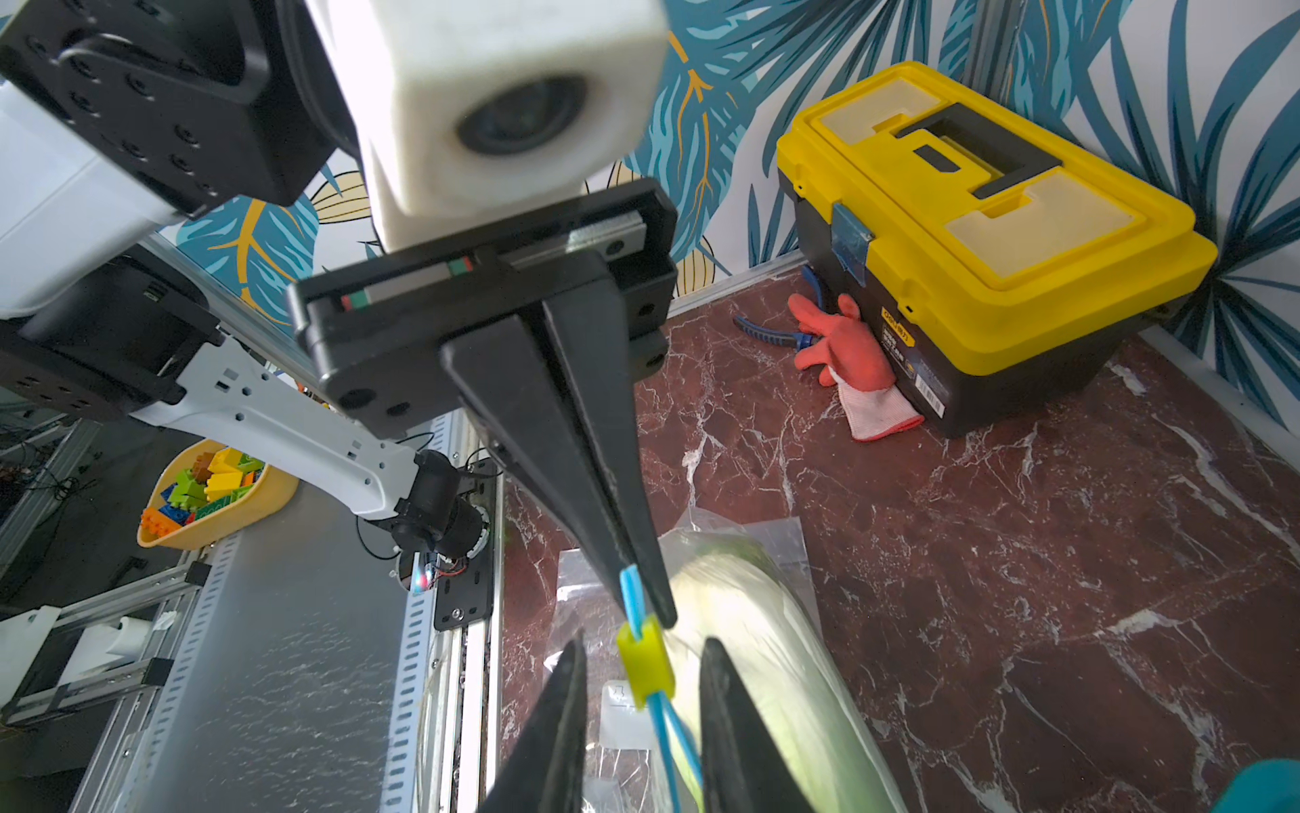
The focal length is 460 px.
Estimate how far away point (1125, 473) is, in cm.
39.3
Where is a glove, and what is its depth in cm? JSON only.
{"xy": [860, 370], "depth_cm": 48.9}
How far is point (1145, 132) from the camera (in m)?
0.423
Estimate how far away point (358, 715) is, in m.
0.507
